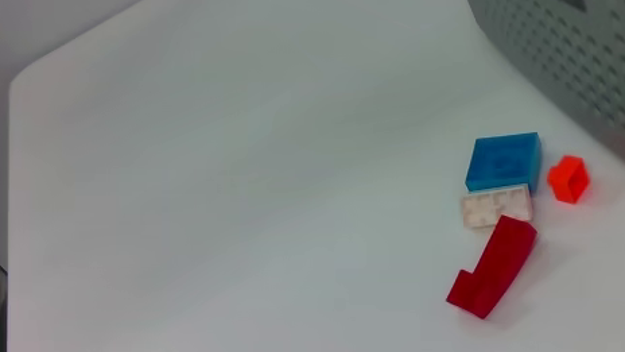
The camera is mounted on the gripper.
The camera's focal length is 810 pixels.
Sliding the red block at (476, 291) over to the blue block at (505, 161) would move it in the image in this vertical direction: up.
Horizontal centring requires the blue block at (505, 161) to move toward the left.
